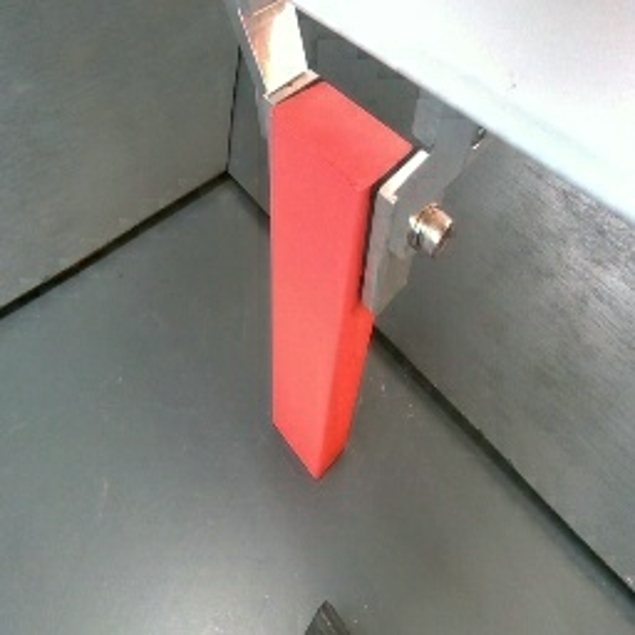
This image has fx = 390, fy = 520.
Q1. How long would a straight line from point (132, 207) to point (594, 259) be, in millimetres?
A1. 312 millimetres

Q2. please estimate depth for point (132, 207)
Report lengths in millimetres.
A2. 306 millimetres

Q3. Say the depth of point (117, 422). Report lengths in millimetres.
A3. 234 millimetres

Q4. how far away is point (504, 462) from point (117, 422)
Report lengths in millimetres.
A4. 234 millimetres

Q5. Order point (504, 462) and point (259, 276) by distance to the camera: which is closest?
A5. point (504, 462)

